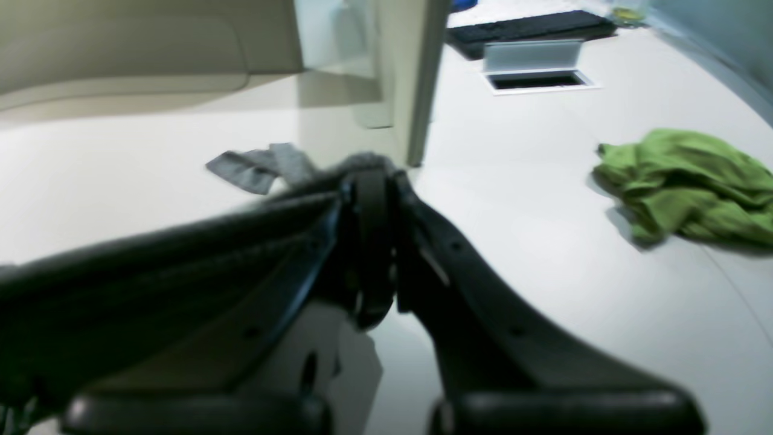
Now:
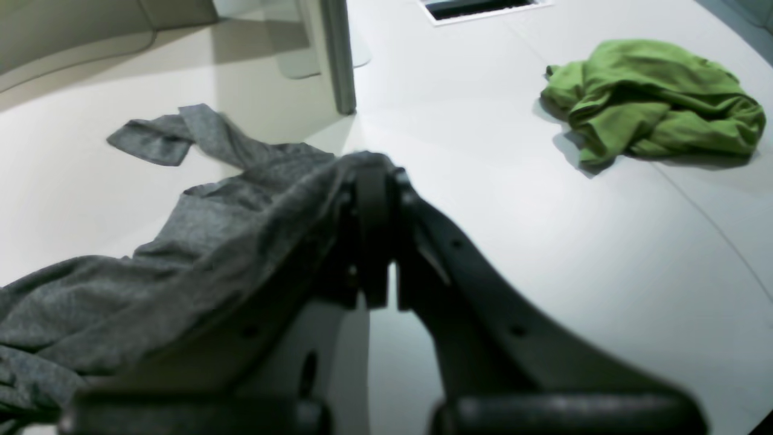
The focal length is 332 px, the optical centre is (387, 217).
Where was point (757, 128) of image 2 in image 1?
out of view
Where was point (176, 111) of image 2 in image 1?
[267, 147]
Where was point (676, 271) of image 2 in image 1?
[726, 353]
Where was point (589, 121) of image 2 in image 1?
[643, 200]
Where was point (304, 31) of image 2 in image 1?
[378, 87]
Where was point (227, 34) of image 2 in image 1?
[311, 82]
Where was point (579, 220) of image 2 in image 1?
[632, 292]
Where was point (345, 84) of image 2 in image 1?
[420, 138]
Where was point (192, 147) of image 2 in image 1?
[277, 179]
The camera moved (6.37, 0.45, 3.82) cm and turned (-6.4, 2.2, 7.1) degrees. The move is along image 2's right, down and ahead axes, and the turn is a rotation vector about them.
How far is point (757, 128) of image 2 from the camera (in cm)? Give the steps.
Same point in image 1: out of view, so can't triangulate
Depth by eye ≈ 37.8 cm
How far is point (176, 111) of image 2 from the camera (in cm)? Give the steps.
Same point in image 1: (267, 147)
Lens distortion: small
Corrected for the turn = (267, 147) rotated by (6.4, -2.2, -7.1) degrees = (238, 123)
Disparity in x = 238 − 176 = 62 px
Pixels from centre = 238 − 387 = -149 px
Depth = (focal length × move right − pixels from centre × move ahead) / disparity = (332 × 6.37 − (-149) × 3.82) / 62 = (2114.84 − (-569.18)) / 62 = 2684.02 / 62 = 43.3 cm
